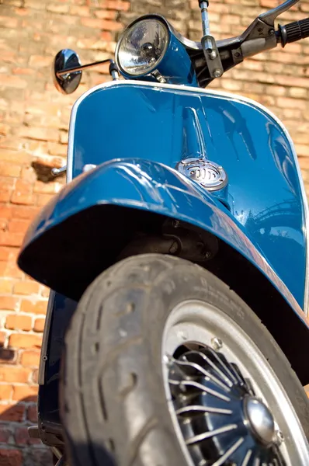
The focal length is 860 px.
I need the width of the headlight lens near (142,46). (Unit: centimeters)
Looks like 13.4 centimeters.
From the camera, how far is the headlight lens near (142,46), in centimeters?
Roughly 185.9 centimeters from the viewpoint.
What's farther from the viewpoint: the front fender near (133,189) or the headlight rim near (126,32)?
The headlight rim is more distant.
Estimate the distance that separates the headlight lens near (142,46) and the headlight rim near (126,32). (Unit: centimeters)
Around 5.1 centimeters.
